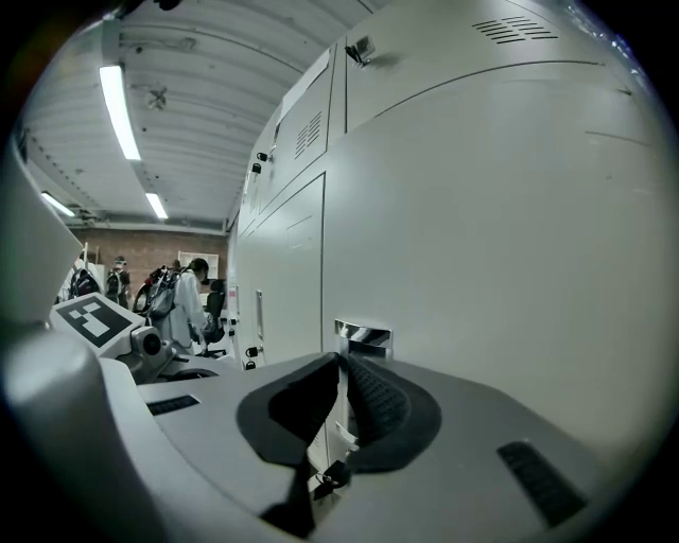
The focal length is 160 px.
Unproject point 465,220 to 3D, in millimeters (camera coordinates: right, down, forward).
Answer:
(69, -30, 75)

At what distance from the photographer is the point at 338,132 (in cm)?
15.6

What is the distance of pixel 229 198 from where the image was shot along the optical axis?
2.93 m

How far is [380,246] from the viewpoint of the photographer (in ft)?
0.38

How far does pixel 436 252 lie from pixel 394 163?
77mm

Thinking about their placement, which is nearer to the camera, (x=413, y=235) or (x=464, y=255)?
(x=464, y=255)

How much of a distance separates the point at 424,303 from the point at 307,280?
0.435 ft

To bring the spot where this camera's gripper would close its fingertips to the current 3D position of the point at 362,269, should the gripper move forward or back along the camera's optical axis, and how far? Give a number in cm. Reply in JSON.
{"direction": "forward", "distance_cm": 2.1}

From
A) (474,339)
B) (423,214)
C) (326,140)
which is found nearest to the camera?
(474,339)

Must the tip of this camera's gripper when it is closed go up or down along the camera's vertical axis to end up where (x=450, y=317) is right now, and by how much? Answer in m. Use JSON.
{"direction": "up", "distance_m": 0.027}

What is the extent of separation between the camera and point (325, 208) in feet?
0.55

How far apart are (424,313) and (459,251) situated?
0.138 ft

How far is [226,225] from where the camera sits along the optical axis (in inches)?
160.00

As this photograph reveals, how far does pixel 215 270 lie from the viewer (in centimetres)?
395.2

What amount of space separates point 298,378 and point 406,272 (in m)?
0.09

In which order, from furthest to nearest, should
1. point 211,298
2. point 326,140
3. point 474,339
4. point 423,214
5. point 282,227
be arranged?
point 211,298
point 282,227
point 326,140
point 423,214
point 474,339

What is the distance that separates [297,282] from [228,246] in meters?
5.25

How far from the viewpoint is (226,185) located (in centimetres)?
241.5

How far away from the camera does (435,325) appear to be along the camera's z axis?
8.6cm

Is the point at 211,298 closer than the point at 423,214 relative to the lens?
No

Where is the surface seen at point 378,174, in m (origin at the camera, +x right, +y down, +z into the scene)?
(0.030, -0.080, 0.118)

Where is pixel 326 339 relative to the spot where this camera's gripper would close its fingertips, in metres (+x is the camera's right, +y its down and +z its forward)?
(-0.009, 0.017, 0.052)

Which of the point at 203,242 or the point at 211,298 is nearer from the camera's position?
the point at 211,298

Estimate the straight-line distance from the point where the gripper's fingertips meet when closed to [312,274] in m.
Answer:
0.09

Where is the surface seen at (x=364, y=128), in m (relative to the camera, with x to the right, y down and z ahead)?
(0.023, -0.144, 0.128)

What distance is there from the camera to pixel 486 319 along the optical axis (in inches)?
2.60

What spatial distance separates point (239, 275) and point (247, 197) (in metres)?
0.28
